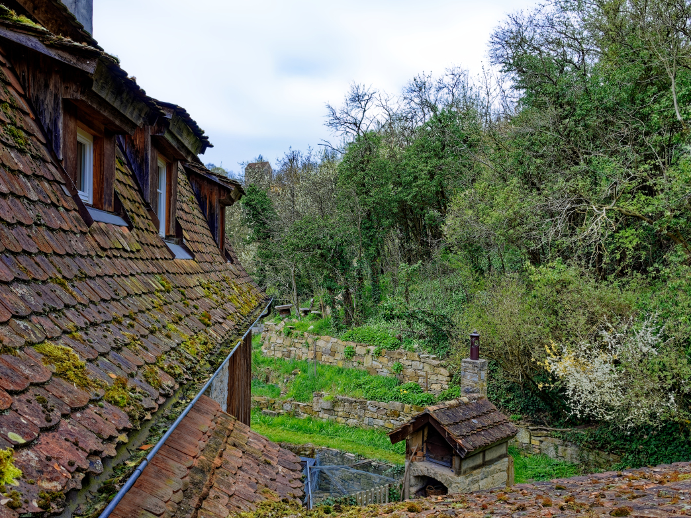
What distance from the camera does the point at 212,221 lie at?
27.1 ft

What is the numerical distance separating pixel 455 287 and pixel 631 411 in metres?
8.10

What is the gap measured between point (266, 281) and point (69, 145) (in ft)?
71.6

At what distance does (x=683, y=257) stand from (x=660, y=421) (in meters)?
3.76

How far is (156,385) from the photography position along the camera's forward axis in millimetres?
2610

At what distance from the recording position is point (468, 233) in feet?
53.8

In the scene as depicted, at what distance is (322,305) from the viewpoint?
2345 centimetres

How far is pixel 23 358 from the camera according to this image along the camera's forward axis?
1719 mm

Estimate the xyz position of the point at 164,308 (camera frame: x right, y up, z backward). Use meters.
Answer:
(-1.34, -0.37, -3.60)

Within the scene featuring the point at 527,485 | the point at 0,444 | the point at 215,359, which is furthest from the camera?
the point at 527,485

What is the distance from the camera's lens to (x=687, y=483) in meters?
4.27

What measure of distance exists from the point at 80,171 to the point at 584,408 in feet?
41.2

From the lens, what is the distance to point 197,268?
569 centimetres

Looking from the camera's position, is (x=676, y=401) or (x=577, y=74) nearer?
(x=676, y=401)

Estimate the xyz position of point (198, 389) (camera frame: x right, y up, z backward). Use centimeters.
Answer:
(-95, -84, -313)

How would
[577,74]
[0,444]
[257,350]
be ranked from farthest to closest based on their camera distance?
[257,350] → [577,74] → [0,444]

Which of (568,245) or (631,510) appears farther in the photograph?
(568,245)

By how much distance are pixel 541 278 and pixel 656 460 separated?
16.0 ft

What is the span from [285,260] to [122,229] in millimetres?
19328

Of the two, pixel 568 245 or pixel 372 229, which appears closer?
pixel 568 245

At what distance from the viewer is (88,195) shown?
346cm

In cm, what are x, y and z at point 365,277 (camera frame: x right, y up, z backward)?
(91, -86, -2254)

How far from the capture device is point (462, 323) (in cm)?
1502
